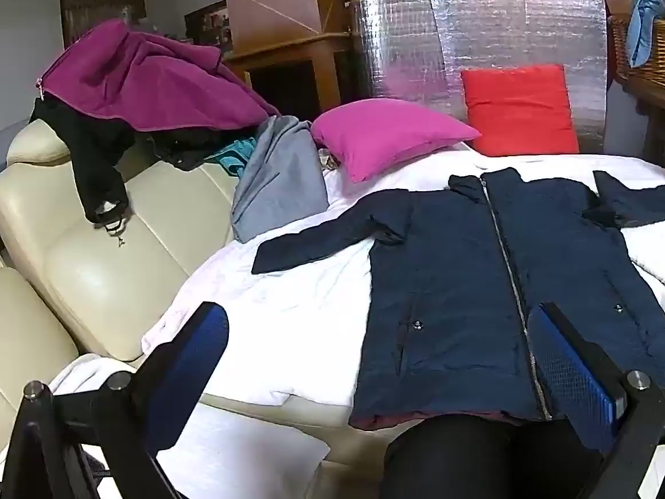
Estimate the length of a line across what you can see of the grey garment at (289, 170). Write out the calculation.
True span ≈ 24.9 cm
Opposite edges: (237, 184), (319, 163)
Apparent span = sqrt((319 - 237)^2 + (184 - 163)^2) = 85 px
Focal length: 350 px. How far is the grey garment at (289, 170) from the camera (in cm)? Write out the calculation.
Depth = focal length * true span / apparent span = 350 * 24.9 / 85 = 102.5 cm
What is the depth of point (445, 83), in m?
1.387
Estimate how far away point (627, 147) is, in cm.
127.7
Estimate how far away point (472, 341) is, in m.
0.431
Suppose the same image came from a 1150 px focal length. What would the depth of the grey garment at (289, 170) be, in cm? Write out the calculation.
Depth = focal length * true span / apparent span = 1150 * 24.9 / 85 = 336.9 cm
